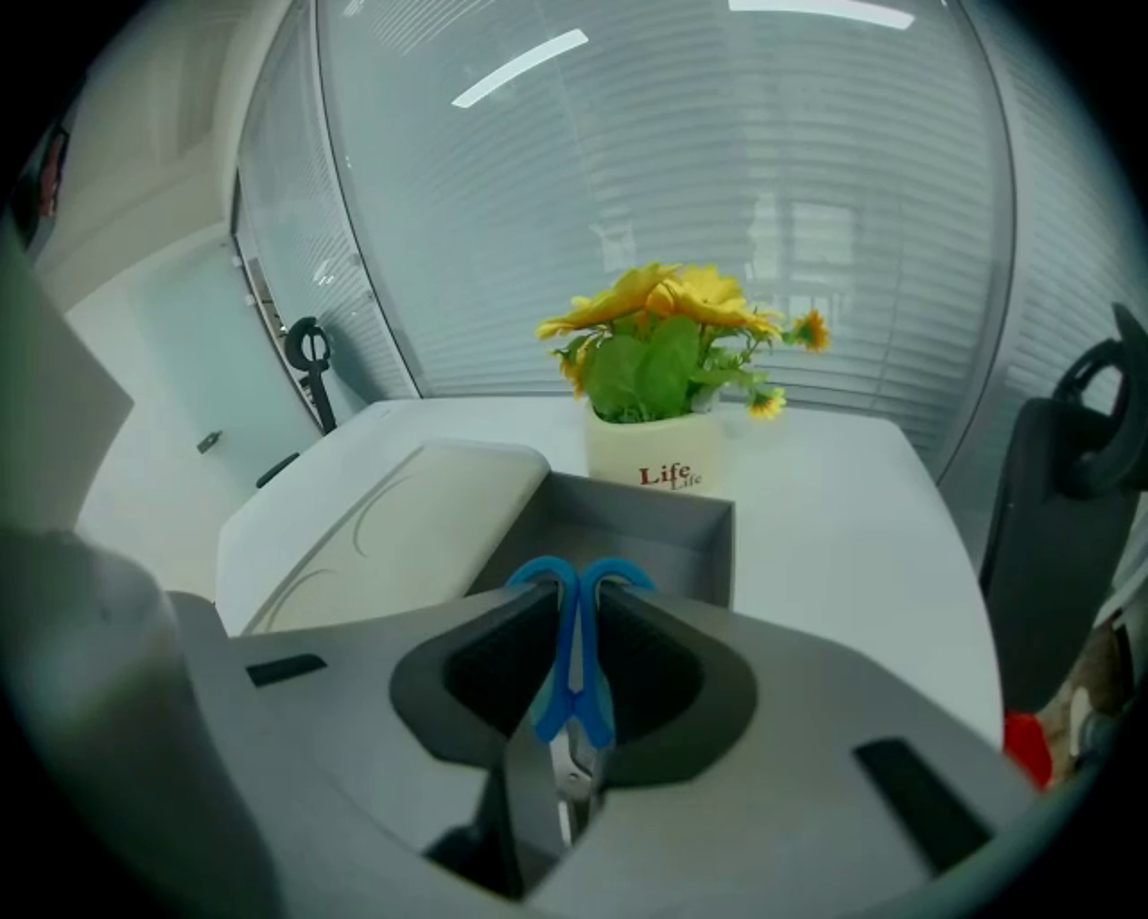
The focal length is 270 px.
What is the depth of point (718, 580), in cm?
13.2
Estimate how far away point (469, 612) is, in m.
0.07
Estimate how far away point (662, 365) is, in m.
0.15
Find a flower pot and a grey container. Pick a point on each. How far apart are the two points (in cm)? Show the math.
Flower pot: pixel (655, 462), depth ≈ 18.8 cm
Grey container: pixel (691, 539), depth ≈ 16.7 cm
Difference across the image ≈ 5.4 cm
Depth difference = 18.8 - 16.7 = 2.1 cm
Straight-line distance = √(difference across the image² + depth difference²) = √(5.4² + 2.1²) = 5.8 cm
